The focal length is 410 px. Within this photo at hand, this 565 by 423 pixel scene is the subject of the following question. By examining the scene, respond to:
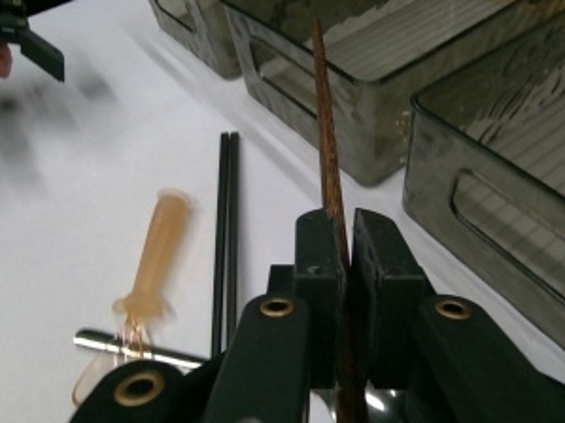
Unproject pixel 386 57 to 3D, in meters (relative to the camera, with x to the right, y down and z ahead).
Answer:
(0.086, -0.128, 0.336)

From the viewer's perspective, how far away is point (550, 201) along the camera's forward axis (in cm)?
13.9

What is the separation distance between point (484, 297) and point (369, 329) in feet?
0.495

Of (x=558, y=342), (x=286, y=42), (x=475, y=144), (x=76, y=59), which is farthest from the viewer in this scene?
(x=76, y=59)

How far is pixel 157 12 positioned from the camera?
16.08 inches

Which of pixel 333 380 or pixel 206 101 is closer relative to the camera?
pixel 333 380

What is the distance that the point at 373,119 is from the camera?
212mm

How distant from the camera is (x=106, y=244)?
0.861 ft

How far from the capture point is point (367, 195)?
25.0 cm

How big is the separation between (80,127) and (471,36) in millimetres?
303

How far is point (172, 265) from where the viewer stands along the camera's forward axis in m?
0.244

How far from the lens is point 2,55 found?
0.337 meters

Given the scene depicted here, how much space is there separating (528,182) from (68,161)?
31.3 centimetres

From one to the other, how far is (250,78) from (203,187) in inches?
3.78

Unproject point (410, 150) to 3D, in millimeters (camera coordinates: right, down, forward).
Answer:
(63, -30, 197)

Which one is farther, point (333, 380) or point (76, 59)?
point (76, 59)

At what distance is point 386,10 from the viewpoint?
1.229 ft
